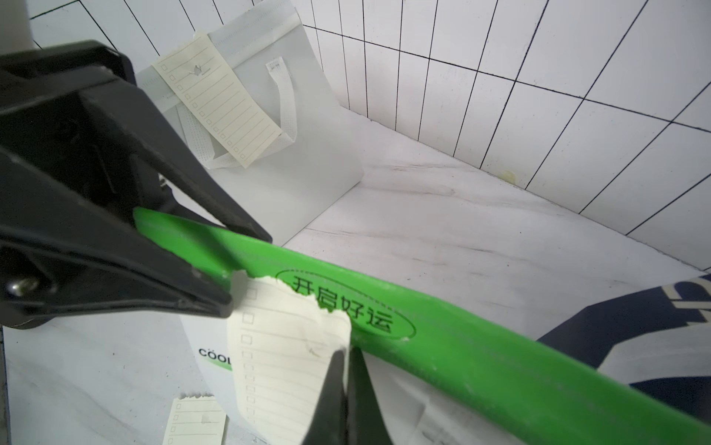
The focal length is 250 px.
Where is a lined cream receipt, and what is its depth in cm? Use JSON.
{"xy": [196, 71], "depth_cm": 27.9}
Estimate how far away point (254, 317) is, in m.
0.108
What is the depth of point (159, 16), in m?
0.446
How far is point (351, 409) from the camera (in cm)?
6.7
